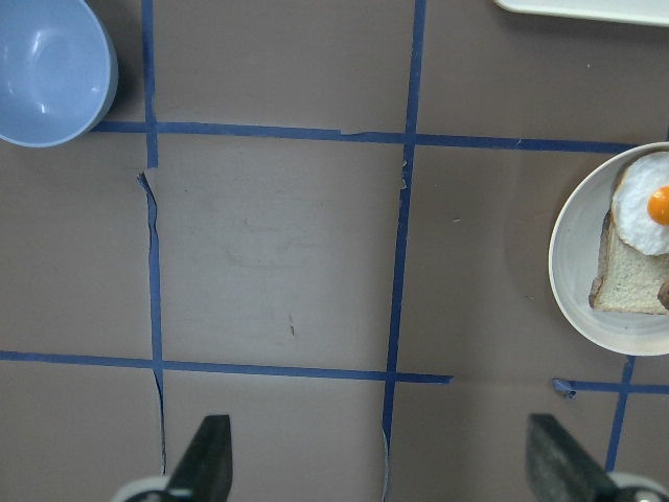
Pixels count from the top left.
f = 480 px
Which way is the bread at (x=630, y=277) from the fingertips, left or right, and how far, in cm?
Right by 26.4 centimetres.
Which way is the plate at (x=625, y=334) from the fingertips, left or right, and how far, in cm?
Right by 27.3 centimetres.
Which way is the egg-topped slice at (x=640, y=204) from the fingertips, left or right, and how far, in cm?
Right by 25.8 centimetres.
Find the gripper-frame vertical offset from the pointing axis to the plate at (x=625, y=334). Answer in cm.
Down by 5.7 centimetres.
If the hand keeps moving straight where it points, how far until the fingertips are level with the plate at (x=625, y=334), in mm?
About 313 millimetres.
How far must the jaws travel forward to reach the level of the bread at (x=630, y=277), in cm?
About 29.5 centimetres.
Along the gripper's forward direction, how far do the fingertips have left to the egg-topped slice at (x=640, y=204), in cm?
About 27.9 centimetres.
